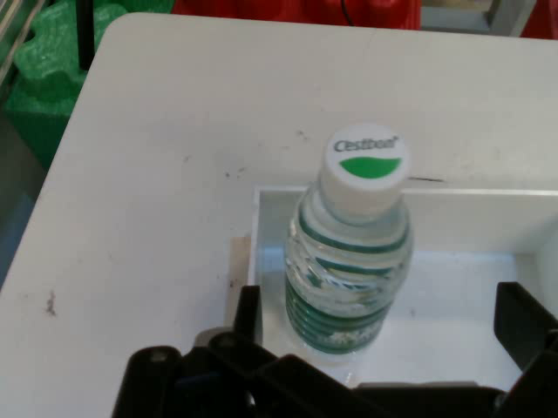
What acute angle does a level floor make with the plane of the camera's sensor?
30 deg.
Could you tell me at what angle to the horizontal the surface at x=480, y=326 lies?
1 deg.
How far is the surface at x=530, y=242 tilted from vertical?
0 deg.
